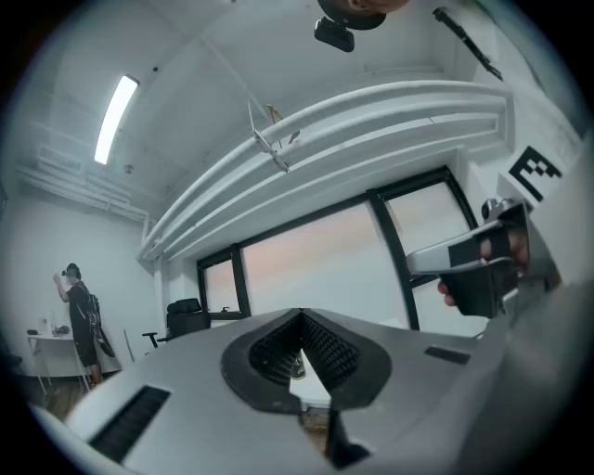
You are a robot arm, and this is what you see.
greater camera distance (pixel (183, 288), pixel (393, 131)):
pixel (183, 288)
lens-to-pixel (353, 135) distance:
0.83 m
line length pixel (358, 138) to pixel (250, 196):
1.10 m
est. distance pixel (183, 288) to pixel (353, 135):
2.77 m
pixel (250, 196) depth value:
1.31 m
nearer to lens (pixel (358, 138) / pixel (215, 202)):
pixel (358, 138)
